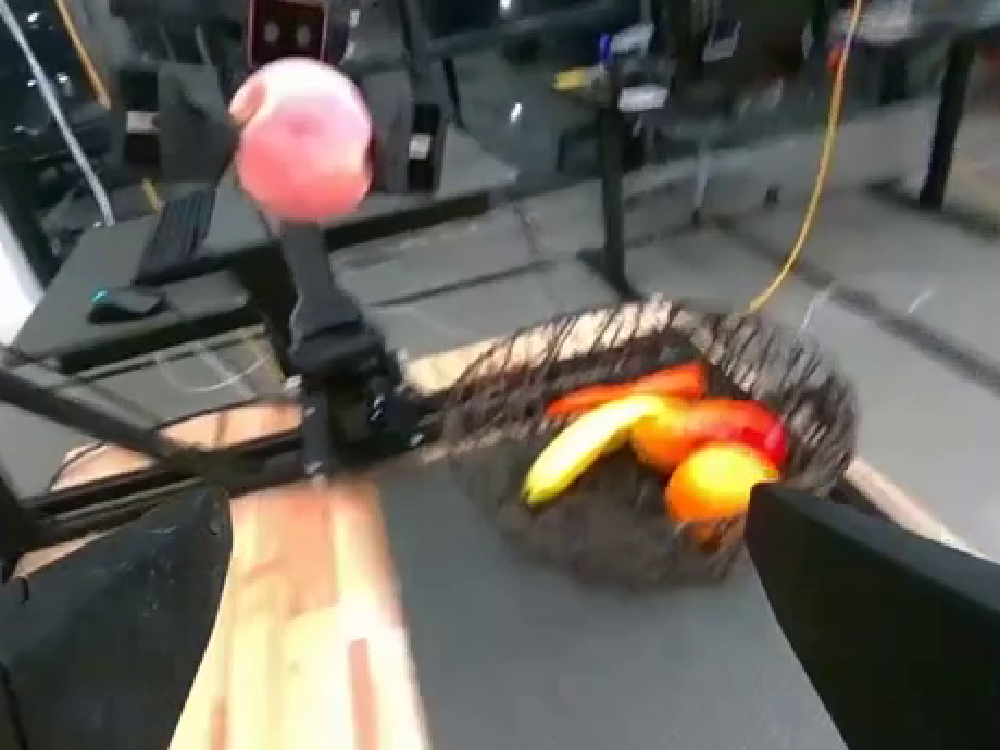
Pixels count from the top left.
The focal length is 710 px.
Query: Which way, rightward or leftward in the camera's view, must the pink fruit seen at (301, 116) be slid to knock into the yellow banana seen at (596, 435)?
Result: rightward
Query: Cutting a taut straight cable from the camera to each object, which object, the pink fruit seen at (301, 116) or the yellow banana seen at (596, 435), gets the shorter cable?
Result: the pink fruit
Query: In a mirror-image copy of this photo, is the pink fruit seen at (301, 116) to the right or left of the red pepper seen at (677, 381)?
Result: right
